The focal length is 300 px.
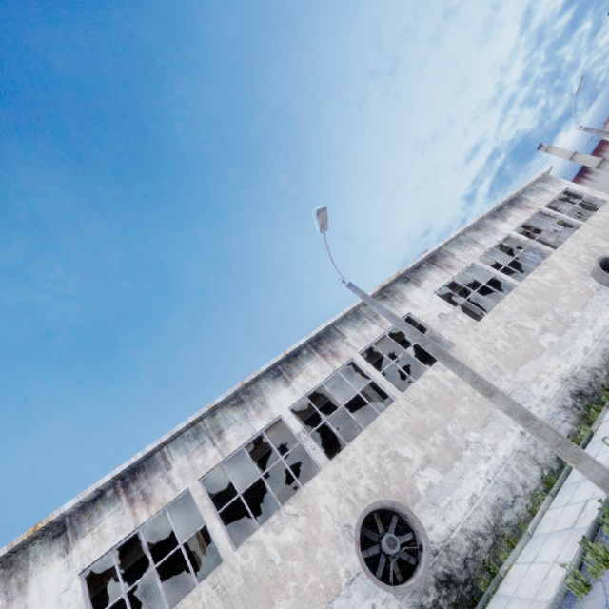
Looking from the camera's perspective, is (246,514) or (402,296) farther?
(246,514)

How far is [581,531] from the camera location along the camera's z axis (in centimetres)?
716

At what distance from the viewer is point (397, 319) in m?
9.74

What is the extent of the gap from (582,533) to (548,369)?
25.5 ft

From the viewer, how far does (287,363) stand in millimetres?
13992

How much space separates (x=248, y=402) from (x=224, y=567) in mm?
5265

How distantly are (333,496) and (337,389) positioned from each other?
6.03 metres

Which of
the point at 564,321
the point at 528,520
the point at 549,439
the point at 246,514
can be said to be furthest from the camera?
the point at 246,514

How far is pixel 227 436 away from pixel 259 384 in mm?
2392

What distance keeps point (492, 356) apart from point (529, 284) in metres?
5.74

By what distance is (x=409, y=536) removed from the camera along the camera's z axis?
9.95m

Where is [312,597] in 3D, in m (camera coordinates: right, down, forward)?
(0.24, 8.57, 8.91)

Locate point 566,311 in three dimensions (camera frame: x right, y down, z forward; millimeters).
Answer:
(13035, 355, 15141)

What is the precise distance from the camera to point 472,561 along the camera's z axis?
9.24 metres

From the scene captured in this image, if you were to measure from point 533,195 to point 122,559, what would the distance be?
3130 cm

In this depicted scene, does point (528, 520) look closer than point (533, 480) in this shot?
Yes

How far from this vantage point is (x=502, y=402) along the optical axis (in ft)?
25.7

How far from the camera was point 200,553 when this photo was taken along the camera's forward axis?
12.0 m

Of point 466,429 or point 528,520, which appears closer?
point 528,520

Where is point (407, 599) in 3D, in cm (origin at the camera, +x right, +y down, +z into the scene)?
(298, 850, 879)

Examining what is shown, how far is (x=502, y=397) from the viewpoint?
309 inches

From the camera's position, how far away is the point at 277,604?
884 cm

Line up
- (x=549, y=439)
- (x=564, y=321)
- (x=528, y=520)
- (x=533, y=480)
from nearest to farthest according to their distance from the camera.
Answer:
(x=549, y=439)
(x=528, y=520)
(x=533, y=480)
(x=564, y=321)
